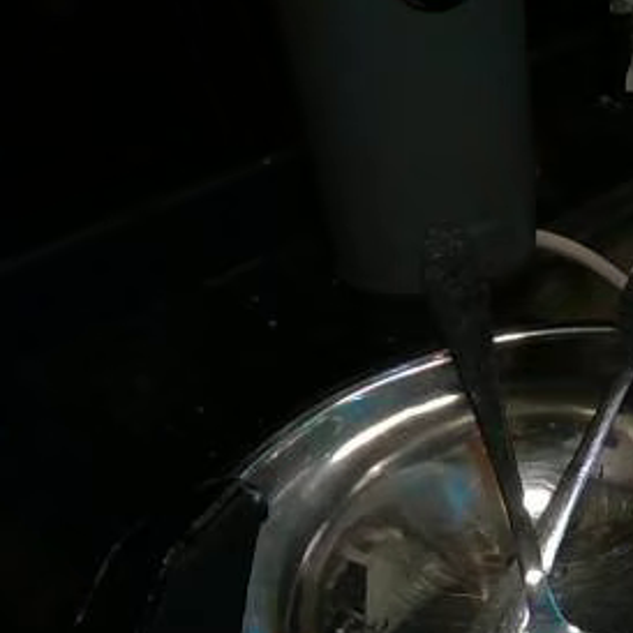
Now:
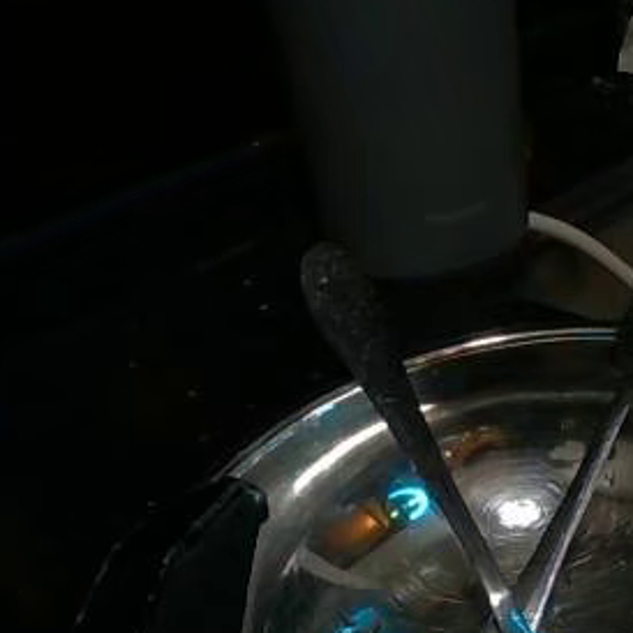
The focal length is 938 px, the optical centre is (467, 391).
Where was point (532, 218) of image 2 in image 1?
[540, 236]
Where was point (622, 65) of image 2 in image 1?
[630, 85]
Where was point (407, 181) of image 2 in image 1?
[416, 199]
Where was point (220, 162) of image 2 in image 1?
[230, 180]
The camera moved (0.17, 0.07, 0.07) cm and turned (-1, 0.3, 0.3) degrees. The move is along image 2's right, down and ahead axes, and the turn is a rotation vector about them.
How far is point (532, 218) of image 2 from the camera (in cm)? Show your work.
Same point in image 1: (540, 236)
Lens distortion: small
Without the rotation = (540, 236) rotated by (1, -0.3, -0.3) degrees = (534, 219)
Disparity in x = 534 - 532 = 2 px, too small to triangulate
Depth ≈ 49.9 cm
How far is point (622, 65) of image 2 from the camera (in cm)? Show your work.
Same point in image 1: (630, 85)
Lens distortion: small
Without the rotation = (630, 85) rotated by (1, -0.3, -0.3) degrees = (624, 66)
Disparity in x = 624 - 622 = 2 px, too small to triangulate
Depth ≈ 68.3 cm
